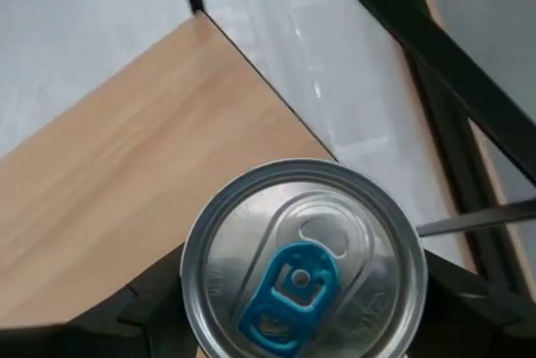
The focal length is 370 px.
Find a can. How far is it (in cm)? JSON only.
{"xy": [304, 271], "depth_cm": 7.8}
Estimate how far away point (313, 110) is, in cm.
27.9
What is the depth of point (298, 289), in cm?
7.8
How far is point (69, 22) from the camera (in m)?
0.307
